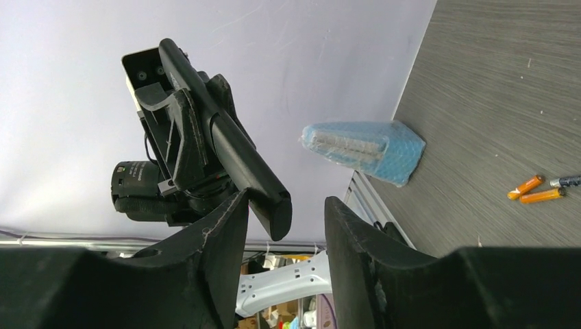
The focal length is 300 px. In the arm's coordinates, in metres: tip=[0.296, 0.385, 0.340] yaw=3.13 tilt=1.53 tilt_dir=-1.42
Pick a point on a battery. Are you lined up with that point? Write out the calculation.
Battery: pixel (537, 179)
Where the gripper would land, going straight down: (286, 198)
Offset right in the picture ≈ -0.078 m, after correcting for the viewing angle (in raw pixels, the point is right of the landing spot)
Offset up in the picture ≈ 0.093 m
Picture right, in the arm's axes = (cos(yaw), sin(yaw)) = (cos(3.13), sin(3.13)) = (-1.000, 0.012)
Picture up, in the arm's axes = (-sin(yaw), cos(yaw)) = (-0.012, -1.000)
Move = offset right × picture right + offset up × picture up = -0.078 × (-1.000, 0.012) + 0.093 × (-0.012, -1.000) = (0.077, -0.094) m
Target = tip + move = (0.296, 0.385) + (0.077, -0.094) = (0.373, 0.291) m
Length of the move = √(0.077² + (-0.094)²) = 0.122 m
Lined up (within 0.02 m)? 0.122 ≥ 0.02, so no
